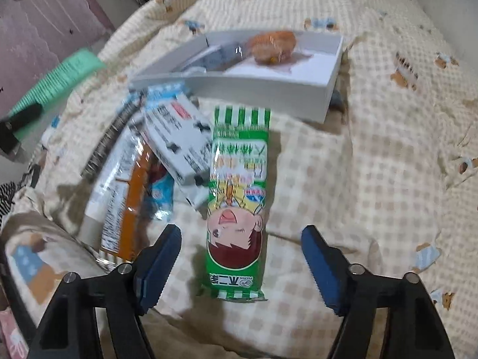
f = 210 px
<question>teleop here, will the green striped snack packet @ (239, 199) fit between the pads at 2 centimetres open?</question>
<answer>Nope</answer>
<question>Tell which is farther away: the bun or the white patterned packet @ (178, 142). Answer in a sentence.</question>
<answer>Depth comparison of the bun and the white patterned packet @ (178, 142): the farther is the bun.</answer>
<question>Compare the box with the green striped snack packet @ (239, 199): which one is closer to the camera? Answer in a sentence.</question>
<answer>Of the green striped snack packet @ (239, 199) and the box, the one nearer the lens is the green striped snack packet.</answer>
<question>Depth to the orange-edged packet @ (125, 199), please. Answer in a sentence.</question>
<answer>Relative to the camera, the orange-edged packet @ (125, 199) sits at a depth of 14.6 centimetres.</answer>
